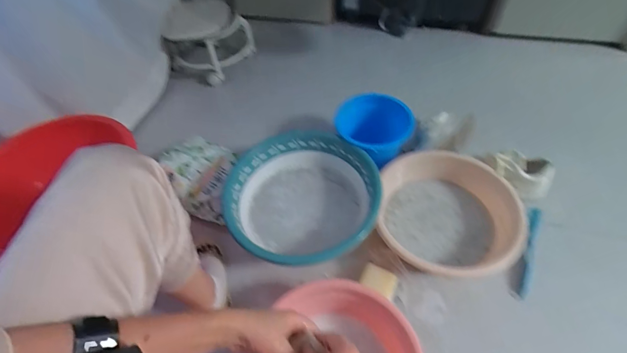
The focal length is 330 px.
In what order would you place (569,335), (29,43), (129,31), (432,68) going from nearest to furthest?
1. (569,335)
2. (29,43)
3. (129,31)
4. (432,68)

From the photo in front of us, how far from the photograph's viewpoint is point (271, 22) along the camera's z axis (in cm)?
139.0

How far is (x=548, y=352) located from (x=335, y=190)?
543mm

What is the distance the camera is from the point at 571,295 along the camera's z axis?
662mm

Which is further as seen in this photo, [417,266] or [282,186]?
[282,186]

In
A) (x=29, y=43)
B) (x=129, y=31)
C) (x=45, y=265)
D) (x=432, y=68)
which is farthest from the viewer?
(x=432, y=68)

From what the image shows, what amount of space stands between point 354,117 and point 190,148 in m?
0.484

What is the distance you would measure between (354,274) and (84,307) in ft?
1.767

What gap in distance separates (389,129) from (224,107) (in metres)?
0.712

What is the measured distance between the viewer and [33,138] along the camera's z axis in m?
0.727

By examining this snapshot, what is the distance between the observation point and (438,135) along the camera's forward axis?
919 millimetres

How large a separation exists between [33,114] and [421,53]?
1309 millimetres

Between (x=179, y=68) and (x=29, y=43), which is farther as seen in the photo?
(x=179, y=68)

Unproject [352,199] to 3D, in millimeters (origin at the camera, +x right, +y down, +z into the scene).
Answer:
(97, 57, 821)

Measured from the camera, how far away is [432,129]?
93.3cm

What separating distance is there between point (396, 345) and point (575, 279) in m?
0.403

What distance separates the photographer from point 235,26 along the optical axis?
1.147 m

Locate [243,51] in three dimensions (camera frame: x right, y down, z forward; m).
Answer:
(-0.257, -0.459, 1.211)

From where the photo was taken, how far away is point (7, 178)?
28.63 inches

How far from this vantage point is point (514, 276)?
2.317ft

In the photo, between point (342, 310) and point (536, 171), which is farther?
point (536, 171)

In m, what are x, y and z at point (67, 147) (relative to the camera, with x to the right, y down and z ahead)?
(-0.549, -0.065, 0.736)

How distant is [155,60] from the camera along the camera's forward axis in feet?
3.624
